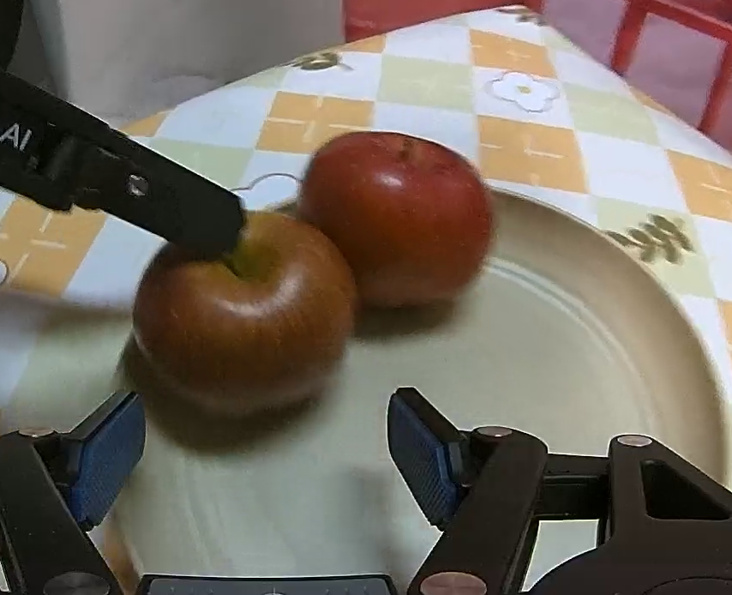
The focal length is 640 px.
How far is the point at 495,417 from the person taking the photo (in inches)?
8.24

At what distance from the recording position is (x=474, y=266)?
209mm

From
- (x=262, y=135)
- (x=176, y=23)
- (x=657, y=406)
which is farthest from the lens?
(x=176, y=23)

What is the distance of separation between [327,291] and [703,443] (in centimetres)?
13.1

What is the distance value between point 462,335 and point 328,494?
2.97 inches

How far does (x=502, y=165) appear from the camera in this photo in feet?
1.002

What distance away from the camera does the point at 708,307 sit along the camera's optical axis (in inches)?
9.91

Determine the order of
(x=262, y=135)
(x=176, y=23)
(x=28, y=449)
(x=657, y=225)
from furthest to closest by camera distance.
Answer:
1. (x=176, y=23)
2. (x=262, y=135)
3. (x=657, y=225)
4. (x=28, y=449)

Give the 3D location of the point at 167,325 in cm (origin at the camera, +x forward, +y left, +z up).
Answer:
(16.6, 5.3, -0.8)

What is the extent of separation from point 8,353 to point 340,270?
0.137 m

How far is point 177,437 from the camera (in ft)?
0.638

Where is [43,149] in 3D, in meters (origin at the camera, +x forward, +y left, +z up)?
(0.101, 0.057, 0.026)

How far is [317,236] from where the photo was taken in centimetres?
19.0

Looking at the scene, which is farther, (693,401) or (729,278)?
(729,278)

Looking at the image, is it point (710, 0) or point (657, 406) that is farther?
point (710, 0)

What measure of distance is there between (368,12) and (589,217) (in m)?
0.456

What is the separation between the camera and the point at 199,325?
0.542 ft

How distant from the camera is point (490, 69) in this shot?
1.206ft

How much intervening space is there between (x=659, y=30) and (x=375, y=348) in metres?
0.577

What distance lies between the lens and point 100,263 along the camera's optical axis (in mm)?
253

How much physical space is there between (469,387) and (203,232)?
0.106 meters

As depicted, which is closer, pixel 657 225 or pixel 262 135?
pixel 657 225

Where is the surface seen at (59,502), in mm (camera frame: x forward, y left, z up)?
(72, 38, -27)
